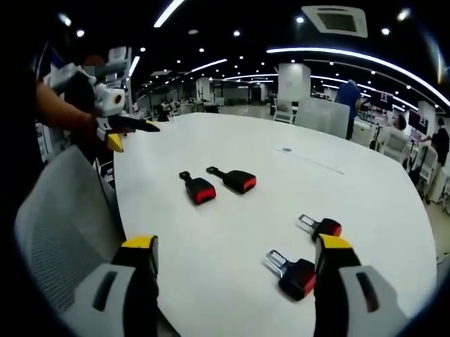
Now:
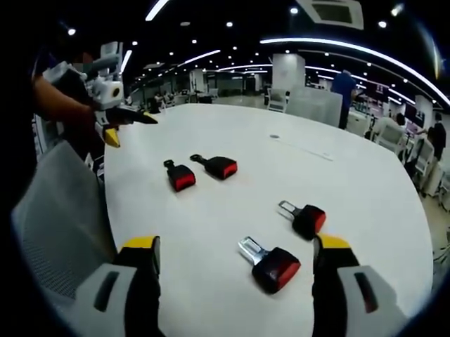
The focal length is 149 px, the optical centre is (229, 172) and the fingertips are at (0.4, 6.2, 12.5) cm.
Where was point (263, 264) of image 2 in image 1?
[289, 275]
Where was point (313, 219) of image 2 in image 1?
[331, 231]
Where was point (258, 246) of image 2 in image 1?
[283, 259]
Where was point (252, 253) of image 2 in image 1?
[277, 265]
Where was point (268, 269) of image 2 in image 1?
[294, 279]
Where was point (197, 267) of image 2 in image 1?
[224, 280]
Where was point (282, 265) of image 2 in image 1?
[306, 275]
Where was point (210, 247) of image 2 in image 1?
[236, 260]
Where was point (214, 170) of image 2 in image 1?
[233, 184]
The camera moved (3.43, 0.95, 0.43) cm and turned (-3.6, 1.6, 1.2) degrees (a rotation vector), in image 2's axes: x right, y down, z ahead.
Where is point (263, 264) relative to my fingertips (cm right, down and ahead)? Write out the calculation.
In image 1: (289, 275)
Lens distortion: too large to triangulate
Depth ≈ 14.3 cm
Right of the camera ≈ 3.9 cm
Down from the camera ≈ 10.5 cm
From the fingertips = (right, down, depth) − fingertips = (3.9, 10.5, 14.3) − (0.4, 6.2, 12.5) = (3.5, 4.3, 1.8) cm
Between the fingers? no
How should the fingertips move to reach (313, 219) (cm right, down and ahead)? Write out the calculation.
In image 1: (331, 231)
Lens distortion: too large to triangulate
Depth ≈ 18.6 cm
Right of the camera ≈ 12.4 cm
Down from the camera ≈ 6.8 cm
From the fingertips = (right, down, depth) − fingertips = (12.4, 6.8, 18.6) − (0.4, 6.2, 12.5) = (12.0, 0.6, 6.1) cm
Between the fingers? no
